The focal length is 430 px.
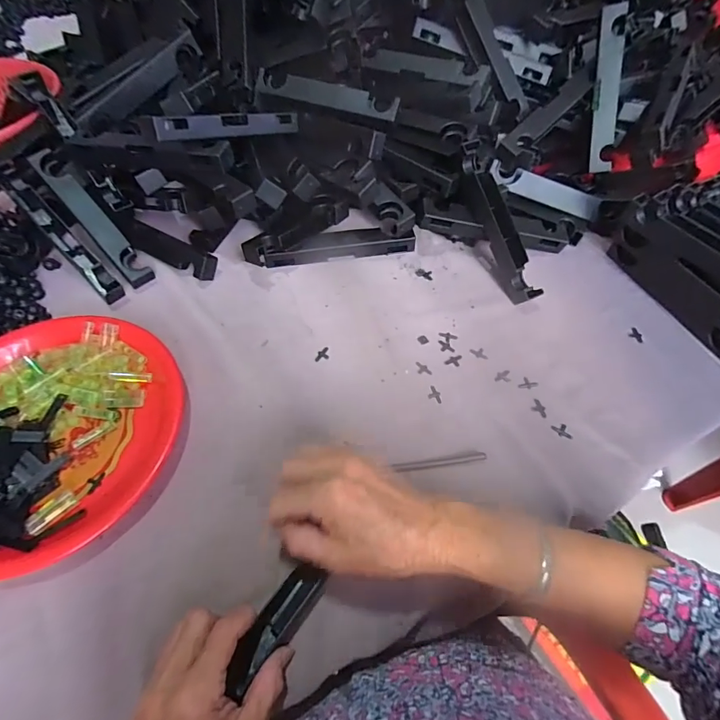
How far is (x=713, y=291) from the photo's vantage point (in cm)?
46.5

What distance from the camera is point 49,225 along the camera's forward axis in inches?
20.82

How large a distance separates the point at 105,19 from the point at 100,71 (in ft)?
0.359

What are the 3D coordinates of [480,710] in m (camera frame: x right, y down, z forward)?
(0.089, 0.259, 0.319)

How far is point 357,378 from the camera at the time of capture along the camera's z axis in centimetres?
47.1

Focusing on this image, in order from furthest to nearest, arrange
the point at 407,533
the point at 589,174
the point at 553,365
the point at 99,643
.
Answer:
the point at 589,174 > the point at 553,365 > the point at 99,643 > the point at 407,533

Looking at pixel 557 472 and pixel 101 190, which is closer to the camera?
pixel 557 472

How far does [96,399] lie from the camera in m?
0.443

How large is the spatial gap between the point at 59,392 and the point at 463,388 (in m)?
0.420

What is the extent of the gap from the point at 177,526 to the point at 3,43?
1.250 m

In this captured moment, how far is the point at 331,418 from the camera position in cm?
44.2

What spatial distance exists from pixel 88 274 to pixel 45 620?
1.208ft

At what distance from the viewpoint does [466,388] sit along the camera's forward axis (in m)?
0.463

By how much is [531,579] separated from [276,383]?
0.978 ft

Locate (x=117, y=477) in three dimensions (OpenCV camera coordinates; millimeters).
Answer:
(-227, 110, 403)

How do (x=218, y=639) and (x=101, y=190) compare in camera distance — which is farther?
(x=101, y=190)

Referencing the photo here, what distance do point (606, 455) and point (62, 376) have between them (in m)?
0.559

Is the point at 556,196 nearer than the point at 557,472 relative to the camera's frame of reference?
No

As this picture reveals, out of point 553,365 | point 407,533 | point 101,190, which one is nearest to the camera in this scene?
point 407,533

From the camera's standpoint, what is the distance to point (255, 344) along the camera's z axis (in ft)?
1.619

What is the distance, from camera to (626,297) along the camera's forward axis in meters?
0.530

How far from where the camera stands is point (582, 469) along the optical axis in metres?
0.411

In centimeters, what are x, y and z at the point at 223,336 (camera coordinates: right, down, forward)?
(-15.6, -2.7, 49.4)
